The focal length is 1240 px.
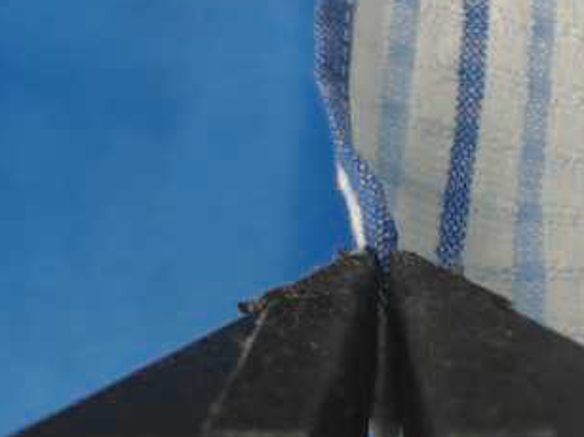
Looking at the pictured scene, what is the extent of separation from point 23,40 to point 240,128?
0.050 meters

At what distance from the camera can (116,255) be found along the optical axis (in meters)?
0.249

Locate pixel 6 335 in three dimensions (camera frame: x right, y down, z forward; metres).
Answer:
(-0.056, 0.023, 0.250)

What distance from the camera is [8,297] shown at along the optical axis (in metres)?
0.252

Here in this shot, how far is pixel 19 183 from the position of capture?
0.256 metres

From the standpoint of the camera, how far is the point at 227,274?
245 mm

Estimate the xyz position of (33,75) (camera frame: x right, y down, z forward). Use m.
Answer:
(-0.053, -0.030, 0.261)

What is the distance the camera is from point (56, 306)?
24.9 centimetres

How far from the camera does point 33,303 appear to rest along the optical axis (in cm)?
25.0

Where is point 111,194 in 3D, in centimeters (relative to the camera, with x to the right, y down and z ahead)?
(-3.6, -0.5, 25.2)

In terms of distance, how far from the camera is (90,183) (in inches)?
9.98

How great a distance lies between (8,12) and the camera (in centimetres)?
26.4

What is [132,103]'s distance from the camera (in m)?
0.255
